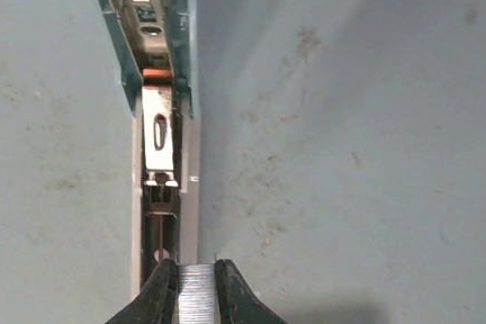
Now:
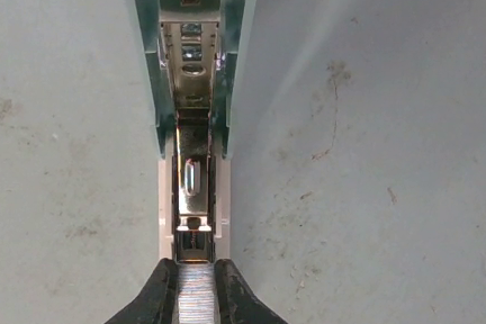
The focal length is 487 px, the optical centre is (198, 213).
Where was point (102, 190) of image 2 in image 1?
[81, 146]
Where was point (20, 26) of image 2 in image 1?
out of view
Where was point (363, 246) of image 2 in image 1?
[327, 207]
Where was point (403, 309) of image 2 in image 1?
[362, 268]
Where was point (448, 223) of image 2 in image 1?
[409, 187]
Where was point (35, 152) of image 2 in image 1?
[18, 108]
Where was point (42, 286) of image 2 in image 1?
[24, 235]
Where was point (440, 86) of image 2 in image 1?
[407, 54]
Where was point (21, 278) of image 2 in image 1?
[5, 227]
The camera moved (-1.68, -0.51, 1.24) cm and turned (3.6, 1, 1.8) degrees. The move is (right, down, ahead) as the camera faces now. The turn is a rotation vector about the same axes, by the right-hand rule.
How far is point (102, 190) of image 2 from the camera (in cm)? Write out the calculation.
In image 1: (81, 146)
Lens distortion: small
Corrected for the turn = (81, 146) rotated by (-3.6, -1, -1.8) degrees = (71, 181)
Shift in x = 71 - 102 = -31 px
Pixels from centre = 71 - 198 = -127 px
Depth = (focal length × move right - pixels from centre × move ahead) / shift = (487 × (-1.68) - (-127) × 1.24) / (-31) = (-818.16 - (-157.48)) / (-31) = -660.68 / (-31) = 21.3 cm
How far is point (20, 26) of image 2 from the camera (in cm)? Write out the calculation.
In image 1: out of view, so can't triangulate
Depth by eye ≈ 20.2 cm
